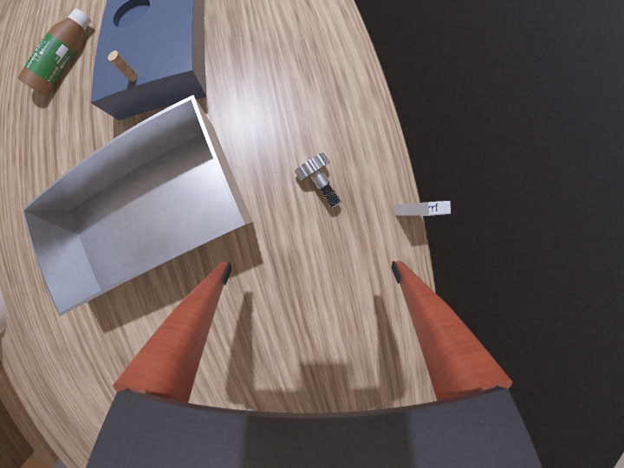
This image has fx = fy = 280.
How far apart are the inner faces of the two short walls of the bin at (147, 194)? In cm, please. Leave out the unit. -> 16.9
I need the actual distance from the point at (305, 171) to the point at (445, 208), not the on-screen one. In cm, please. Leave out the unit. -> 11.3
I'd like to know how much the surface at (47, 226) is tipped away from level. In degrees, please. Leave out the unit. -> 90
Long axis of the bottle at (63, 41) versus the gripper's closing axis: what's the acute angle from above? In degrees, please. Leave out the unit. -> 56
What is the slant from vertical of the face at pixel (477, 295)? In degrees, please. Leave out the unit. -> 0
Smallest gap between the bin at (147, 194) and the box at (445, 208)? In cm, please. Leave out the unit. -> 13.0
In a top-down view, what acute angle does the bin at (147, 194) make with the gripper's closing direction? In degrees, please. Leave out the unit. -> 23
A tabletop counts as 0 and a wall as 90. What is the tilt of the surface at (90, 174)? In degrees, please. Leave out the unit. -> 90
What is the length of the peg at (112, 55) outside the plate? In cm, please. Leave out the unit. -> 3.6
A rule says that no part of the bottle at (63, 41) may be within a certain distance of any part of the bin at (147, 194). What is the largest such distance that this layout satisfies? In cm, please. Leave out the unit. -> 13.8
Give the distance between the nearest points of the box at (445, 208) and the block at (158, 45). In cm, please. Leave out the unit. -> 20.1
